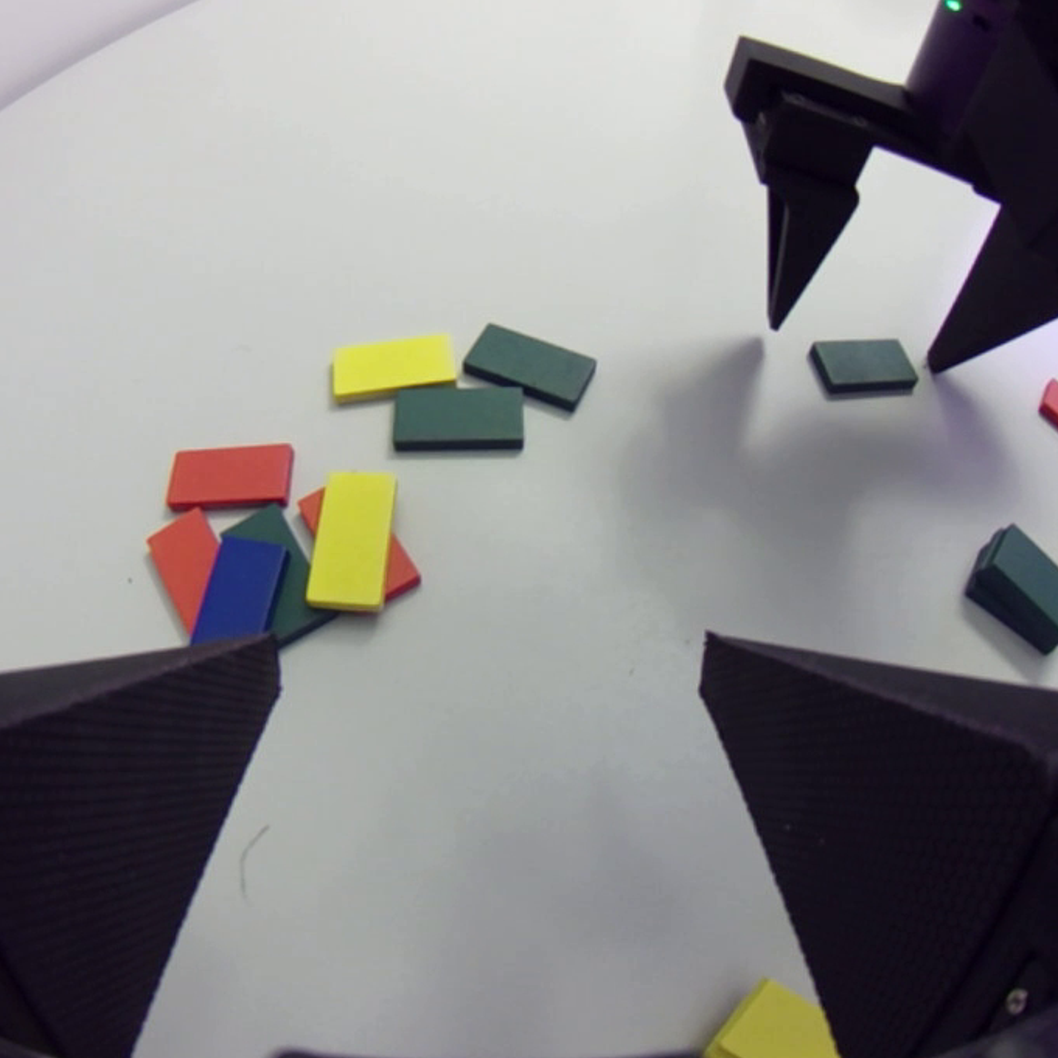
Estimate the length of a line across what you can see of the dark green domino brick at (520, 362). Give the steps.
Real span ≈ 4.1 cm
Endpoints: (474, 345), (586, 387)
Span in pixels = √((586 - 474)² + (387 - 345)²) = 120 px
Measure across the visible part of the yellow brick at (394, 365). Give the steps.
Real span ≈ 4.2 cm
Endpoints: (333, 376), (453, 356)
Span in pixels = √((453 - 333)² + (376 - 356)²) = 122 px
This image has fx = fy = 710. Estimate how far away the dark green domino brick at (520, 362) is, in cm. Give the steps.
Distance = focal length × real span / span in pixels = 710 × 4.1 / 120 = 24.3 cm
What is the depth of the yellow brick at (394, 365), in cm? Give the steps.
Distance = focal length × real span / span in pixels = 710 × 4.2 / 122 = 24.4 cm
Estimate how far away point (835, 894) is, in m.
0.067
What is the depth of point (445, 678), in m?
0.189
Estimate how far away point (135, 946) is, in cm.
6.2
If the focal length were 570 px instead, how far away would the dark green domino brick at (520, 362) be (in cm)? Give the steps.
Distance = focal length × real span / span in pixels = 570 × 4.1 / 120 = 19.5 cm
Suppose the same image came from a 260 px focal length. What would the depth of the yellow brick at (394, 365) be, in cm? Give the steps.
Distance = focal length × real span / span in pixels = 260 × 4.2 / 122 = 9.0 cm
